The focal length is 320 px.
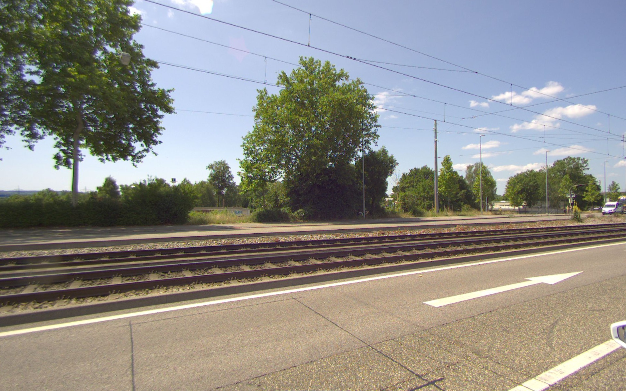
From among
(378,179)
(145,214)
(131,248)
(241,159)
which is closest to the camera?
(131,248)

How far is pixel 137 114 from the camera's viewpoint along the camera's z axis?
22499mm

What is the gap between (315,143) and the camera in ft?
86.1

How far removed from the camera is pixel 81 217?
20.4 meters

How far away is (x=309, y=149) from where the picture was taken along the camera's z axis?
87.0 feet

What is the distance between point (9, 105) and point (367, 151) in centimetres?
2860

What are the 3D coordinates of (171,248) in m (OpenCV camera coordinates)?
(-4.53, 1.52, 10.15)

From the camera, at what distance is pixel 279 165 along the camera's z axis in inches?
1147

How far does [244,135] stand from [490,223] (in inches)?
808

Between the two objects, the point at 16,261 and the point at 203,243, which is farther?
the point at 203,243

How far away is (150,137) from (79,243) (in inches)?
566

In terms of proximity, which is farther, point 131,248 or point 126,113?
point 126,113

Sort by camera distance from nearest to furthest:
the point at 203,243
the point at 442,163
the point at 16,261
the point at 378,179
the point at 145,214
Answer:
the point at 16,261
the point at 203,243
the point at 145,214
the point at 378,179
the point at 442,163

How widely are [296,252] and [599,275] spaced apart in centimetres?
678

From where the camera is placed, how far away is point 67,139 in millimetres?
23260

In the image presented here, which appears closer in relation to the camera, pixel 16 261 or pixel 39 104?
pixel 16 261

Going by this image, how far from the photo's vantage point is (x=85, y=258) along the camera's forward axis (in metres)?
7.73

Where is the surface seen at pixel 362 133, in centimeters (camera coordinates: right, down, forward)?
(455, -598, 3115)

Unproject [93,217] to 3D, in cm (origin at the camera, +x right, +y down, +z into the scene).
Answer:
(-1432, 123, 2070)

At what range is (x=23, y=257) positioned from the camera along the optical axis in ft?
27.3

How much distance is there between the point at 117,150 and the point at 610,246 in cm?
2793

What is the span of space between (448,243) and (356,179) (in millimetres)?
25185

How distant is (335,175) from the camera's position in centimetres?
3042
